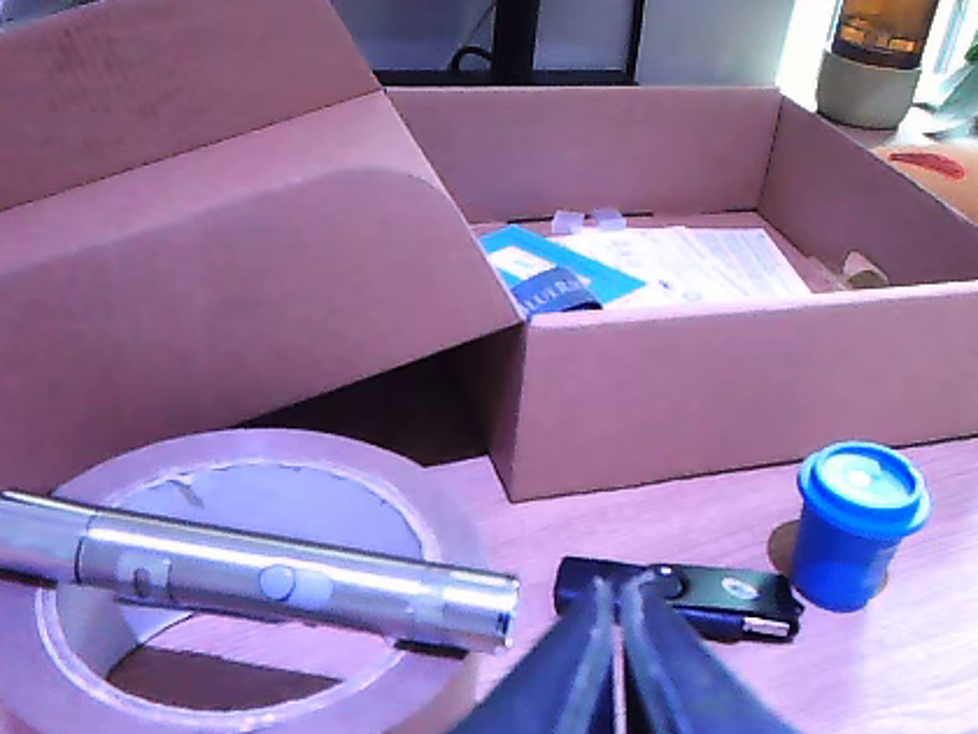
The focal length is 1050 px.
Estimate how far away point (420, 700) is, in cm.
21.0
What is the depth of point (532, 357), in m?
0.308
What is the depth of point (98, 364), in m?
0.267
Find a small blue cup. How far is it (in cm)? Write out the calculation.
Pixel: (862, 490)
Opposite edges: (855, 608), (868, 443)
Apparent size = sqrt((868 - 855)**2 + (608 - 443)**2) = 166 px
True size ~ 4.9 cm
Depth = focal length * true size / apparent size = 1050 * 4.9 / 166 = 31.0 cm
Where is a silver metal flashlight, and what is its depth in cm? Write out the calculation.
Pixel: (159, 560)
Opposite edges: (241, 613), (254, 535)
Apparent size = sqrt((254 - 241)**2 + (613 - 535)**2) = 79 px
True size ~ 1.6 cm
Depth = focal length * true size / apparent size = 1050 * 1.6 / 79 = 21.3 cm
